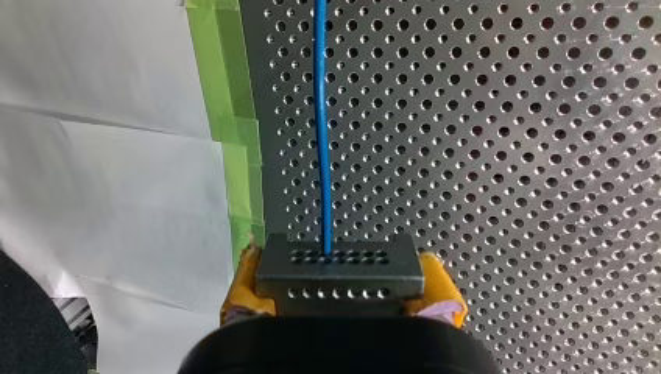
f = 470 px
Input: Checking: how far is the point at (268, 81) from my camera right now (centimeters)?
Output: 40.9 cm
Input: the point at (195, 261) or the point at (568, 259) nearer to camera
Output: the point at (568, 259)
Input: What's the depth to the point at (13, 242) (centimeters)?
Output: 64.6 cm
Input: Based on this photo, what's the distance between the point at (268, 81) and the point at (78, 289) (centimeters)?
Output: 46.9 cm
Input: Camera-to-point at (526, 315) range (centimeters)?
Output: 44.6 cm
